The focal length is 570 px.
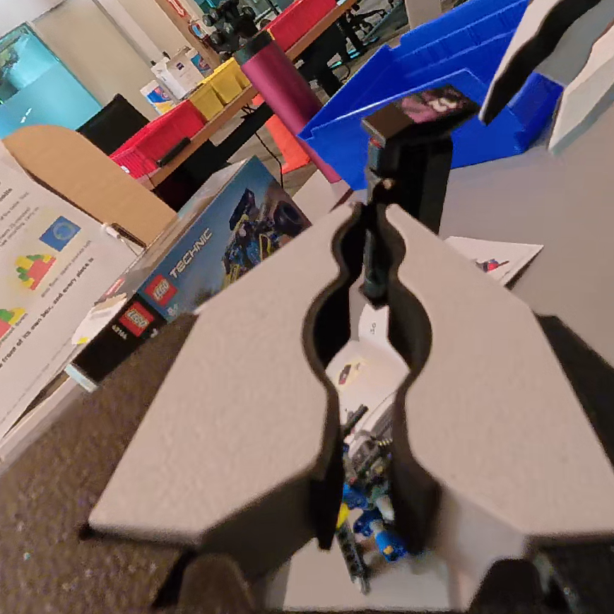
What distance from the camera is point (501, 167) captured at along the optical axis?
1.703ft

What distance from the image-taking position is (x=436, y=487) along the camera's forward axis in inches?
2.73

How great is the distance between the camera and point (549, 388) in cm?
8.0

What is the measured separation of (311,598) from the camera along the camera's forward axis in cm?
32.3

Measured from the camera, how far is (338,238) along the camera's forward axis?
0.117m
